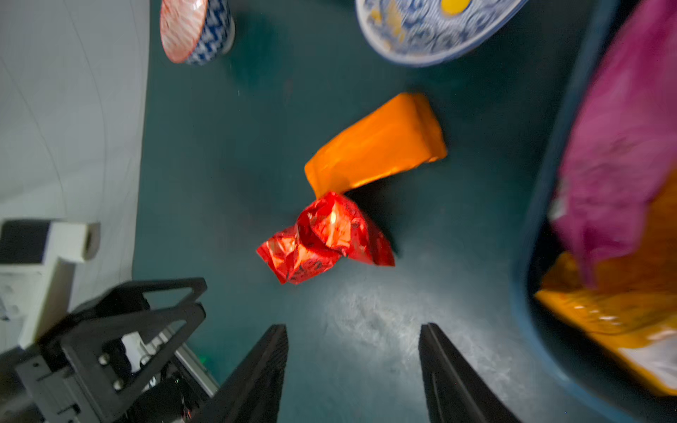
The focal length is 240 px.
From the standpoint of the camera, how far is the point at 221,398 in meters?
0.069

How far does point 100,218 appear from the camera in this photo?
1.598ft

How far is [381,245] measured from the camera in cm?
20.2

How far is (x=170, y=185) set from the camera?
0.446 metres

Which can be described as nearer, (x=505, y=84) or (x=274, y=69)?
(x=505, y=84)

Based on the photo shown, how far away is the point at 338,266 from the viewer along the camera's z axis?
25.4 cm

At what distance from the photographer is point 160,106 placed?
1.546ft

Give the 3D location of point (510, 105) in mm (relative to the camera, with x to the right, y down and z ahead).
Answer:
(127, -71, 177)

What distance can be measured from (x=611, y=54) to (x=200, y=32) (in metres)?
0.359

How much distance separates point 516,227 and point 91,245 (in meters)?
0.314

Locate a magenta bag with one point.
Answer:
(622, 146)

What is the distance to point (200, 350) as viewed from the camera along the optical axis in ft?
1.286

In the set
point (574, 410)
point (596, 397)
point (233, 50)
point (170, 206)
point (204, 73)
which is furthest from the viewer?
point (170, 206)

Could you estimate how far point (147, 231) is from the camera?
0.499m

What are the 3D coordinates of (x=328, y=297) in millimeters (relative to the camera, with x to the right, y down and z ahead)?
(-14, 91, 260)

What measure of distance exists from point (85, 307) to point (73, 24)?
49.2cm

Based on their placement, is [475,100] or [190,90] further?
[190,90]

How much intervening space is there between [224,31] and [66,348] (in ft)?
1.057
